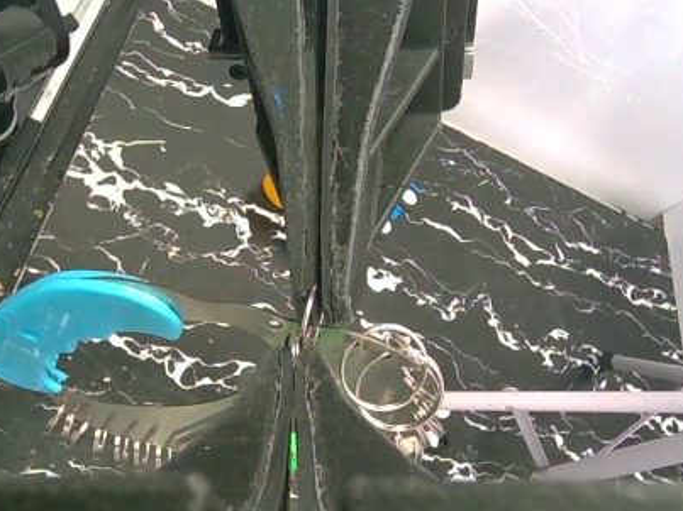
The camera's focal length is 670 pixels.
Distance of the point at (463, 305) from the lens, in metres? ~0.663 metres
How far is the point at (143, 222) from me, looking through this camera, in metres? ~0.533 metres
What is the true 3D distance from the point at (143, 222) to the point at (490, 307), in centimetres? ~35.4 centimetres
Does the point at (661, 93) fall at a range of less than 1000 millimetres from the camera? Yep
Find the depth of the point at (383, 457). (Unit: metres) ~0.085 metres
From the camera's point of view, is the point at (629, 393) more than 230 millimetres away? Yep
